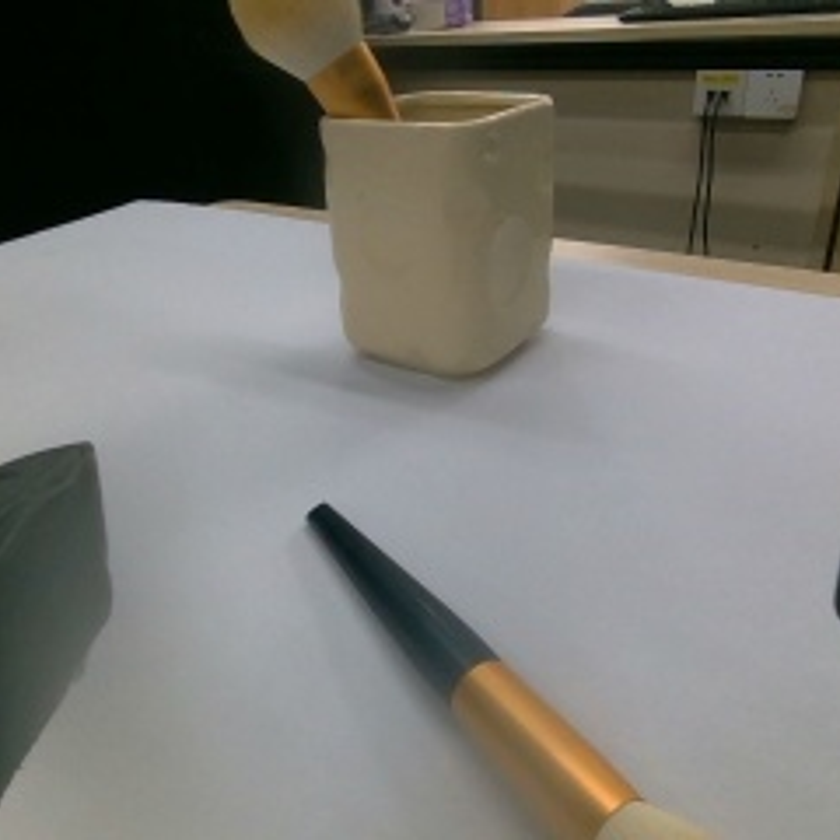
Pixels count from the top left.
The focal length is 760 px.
<question>After a left-right flip of the picture, where would the gold ferrule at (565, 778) sit relative to the cream square ceramic cup: right or left?</question>
<answer>left</answer>
<question>With depth measured from the camera, does `depth(the cream square ceramic cup) > depth(the gold ferrule)` hold?</question>
<answer>yes</answer>
<question>A rangefinder aimed at the cream square ceramic cup accidentally measured the gold ferrule instead. Is the resulting reading for the cream square ceramic cup too high or too low?</question>
<answer>too low</answer>
<question>As a shutter curtain closes across the frame starting from the left, which is hidden last, the cream square ceramic cup or the gold ferrule?</question>
<answer>the gold ferrule</answer>
<question>Zoomed in at the top of this image and scrolling down, which of the cream square ceramic cup or the gold ferrule comes into view first?</question>
<answer>the cream square ceramic cup</answer>
